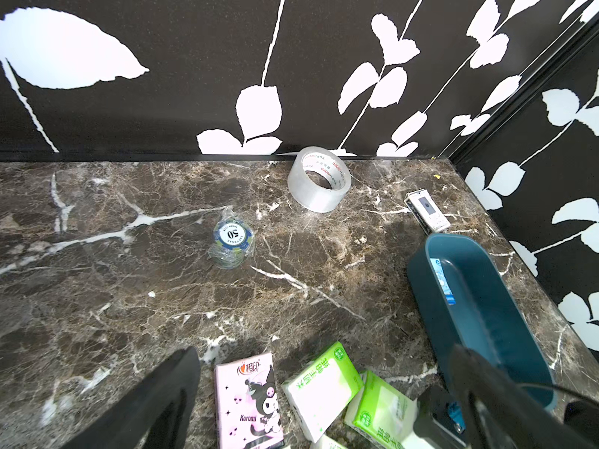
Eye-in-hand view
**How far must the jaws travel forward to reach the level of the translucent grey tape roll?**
30.5 cm

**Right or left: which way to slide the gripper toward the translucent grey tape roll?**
left

